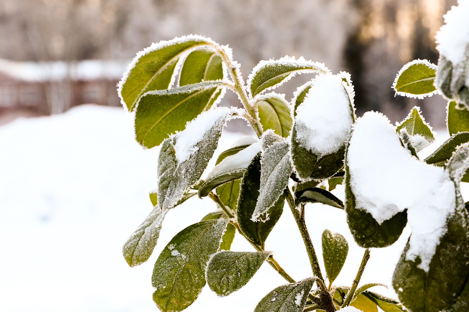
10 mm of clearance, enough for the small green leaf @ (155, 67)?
no
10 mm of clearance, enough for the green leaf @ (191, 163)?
no
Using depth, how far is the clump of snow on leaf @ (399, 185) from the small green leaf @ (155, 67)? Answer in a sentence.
The distance is about 179 mm.
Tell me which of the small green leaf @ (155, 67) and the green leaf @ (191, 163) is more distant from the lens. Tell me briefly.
The small green leaf, by depth.
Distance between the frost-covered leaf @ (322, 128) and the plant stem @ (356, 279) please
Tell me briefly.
133 mm
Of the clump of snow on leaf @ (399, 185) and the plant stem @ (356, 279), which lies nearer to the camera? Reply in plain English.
The clump of snow on leaf, by the look of it.
